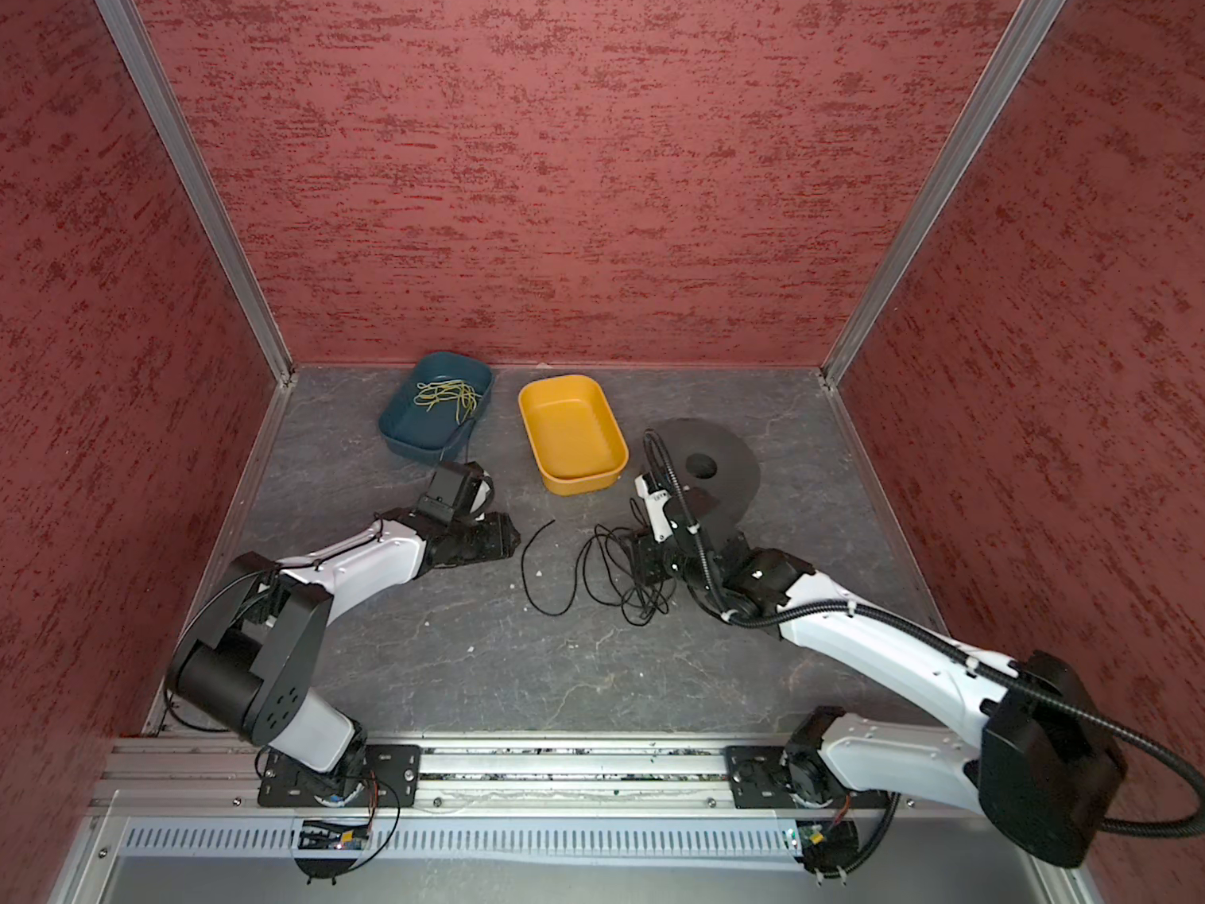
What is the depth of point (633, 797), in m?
0.746
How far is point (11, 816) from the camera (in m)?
0.627
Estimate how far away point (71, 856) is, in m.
0.715
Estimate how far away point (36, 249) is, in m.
0.650
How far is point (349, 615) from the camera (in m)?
0.905
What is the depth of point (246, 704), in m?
0.441
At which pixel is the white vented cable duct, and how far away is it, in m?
(400, 843), 0.720 m
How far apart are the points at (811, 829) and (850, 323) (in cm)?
88.5
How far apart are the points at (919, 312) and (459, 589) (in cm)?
92.3
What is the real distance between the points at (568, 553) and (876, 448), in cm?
66.3
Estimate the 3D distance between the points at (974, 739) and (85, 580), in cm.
95.5
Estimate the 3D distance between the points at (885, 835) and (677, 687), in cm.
28.8
